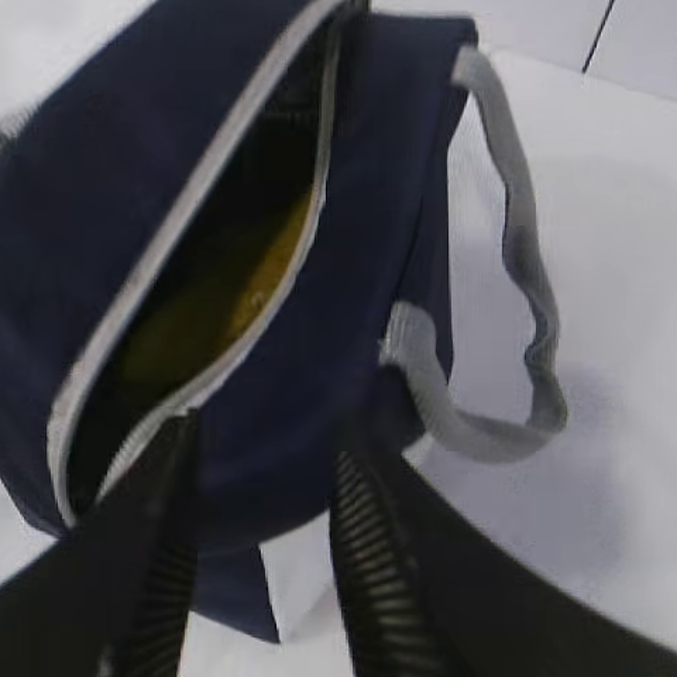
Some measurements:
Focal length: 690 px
[request] How far apart are the jaw tips and the lunch bag near (26, 240)? [meters] Just the number.
[reply] 0.115
